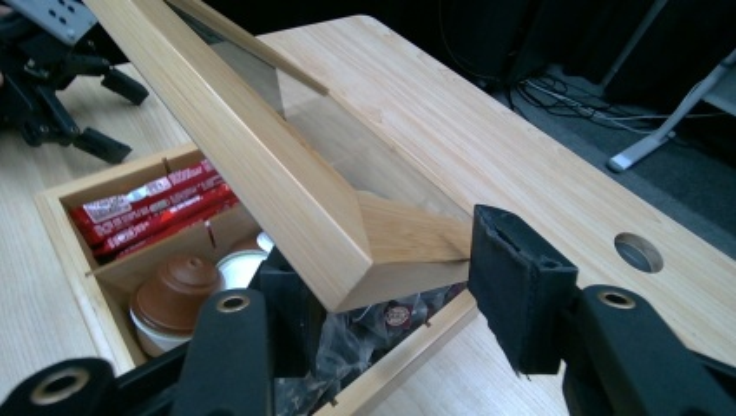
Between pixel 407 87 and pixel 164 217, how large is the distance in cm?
36.7

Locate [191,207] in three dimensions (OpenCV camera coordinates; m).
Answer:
(-0.131, -0.001, 0.281)

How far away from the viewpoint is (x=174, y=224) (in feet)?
0.910

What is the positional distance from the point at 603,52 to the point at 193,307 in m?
2.281

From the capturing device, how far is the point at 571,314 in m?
0.070

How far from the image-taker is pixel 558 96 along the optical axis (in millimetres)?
1859

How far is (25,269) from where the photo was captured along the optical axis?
0.284m

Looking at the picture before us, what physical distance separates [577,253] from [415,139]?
213 mm

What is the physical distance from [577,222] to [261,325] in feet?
1.366

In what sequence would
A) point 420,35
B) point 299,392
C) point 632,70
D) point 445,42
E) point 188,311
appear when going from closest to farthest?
point 299,392
point 188,311
point 445,42
point 420,35
point 632,70

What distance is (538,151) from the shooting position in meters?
0.473

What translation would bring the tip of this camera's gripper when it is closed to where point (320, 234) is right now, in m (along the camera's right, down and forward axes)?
(-0.017, -0.002, -0.045)

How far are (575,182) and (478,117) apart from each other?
147 mm

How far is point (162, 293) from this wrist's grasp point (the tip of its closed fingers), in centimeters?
17.0

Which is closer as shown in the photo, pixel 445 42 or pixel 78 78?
pixel 78 78

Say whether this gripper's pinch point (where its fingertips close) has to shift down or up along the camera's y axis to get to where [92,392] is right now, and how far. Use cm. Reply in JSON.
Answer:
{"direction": "down", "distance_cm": 1.9}

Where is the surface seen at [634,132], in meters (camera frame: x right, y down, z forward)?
(1.244, -0.352, 1.744)

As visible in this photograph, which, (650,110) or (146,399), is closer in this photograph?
(146,399)

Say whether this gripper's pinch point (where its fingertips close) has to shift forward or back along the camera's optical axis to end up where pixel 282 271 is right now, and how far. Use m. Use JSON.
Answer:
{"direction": "back", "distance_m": 0.040}

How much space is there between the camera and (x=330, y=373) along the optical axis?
0.672 feet

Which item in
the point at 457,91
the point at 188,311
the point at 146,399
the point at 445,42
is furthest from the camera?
the point at 445,42

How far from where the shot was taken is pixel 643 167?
158.7 cm

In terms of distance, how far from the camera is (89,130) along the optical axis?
0.326 m

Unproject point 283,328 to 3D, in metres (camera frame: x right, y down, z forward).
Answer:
(-0.017, 0.024, 0.075)

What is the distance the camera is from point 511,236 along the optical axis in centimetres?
8.3

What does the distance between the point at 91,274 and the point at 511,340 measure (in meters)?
0.231

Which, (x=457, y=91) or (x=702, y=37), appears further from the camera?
(x=702, y=37)
